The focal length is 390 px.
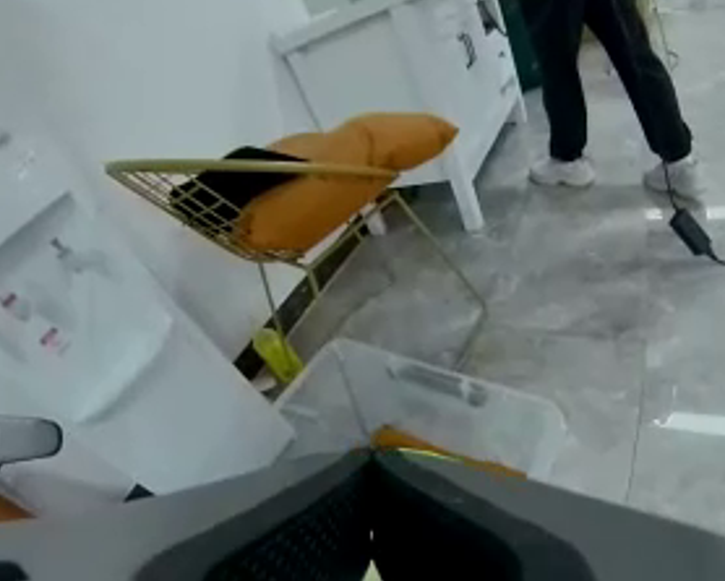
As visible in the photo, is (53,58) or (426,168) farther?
(426,168)

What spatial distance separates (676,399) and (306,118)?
1.291 metres

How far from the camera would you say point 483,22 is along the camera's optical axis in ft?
4.314

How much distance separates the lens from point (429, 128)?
0.604 meters

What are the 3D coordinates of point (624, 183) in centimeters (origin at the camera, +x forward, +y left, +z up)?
(111.9, -86.6, 34.3)

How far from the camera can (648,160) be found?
3.778 ft

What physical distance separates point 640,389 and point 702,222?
1.900 feet

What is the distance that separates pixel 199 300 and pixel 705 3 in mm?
4518

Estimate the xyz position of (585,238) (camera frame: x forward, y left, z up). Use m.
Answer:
(1.024, -0.637, 0.142)

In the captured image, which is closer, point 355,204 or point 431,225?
point 355,204

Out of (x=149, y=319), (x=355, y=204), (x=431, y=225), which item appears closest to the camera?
(x=355, y=204)

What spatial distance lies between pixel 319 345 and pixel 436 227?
58.7 cm

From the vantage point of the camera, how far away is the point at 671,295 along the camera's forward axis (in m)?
0.768

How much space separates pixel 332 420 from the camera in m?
0.734

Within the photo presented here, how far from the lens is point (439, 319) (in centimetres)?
104.5

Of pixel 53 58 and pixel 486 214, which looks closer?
pixel 53 58

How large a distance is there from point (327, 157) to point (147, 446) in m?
0.601

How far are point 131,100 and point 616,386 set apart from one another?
1.246 meters

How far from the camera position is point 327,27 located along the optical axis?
0.995 m

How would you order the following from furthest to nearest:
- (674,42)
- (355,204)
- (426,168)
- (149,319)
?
(674,42)
(426,168)
(149,319)
(355,204)

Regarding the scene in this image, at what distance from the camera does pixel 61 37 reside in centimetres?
65.3

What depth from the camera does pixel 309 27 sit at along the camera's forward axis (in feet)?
3.335

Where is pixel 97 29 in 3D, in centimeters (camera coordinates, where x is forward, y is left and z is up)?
(71.3, 62.7, 59.2)
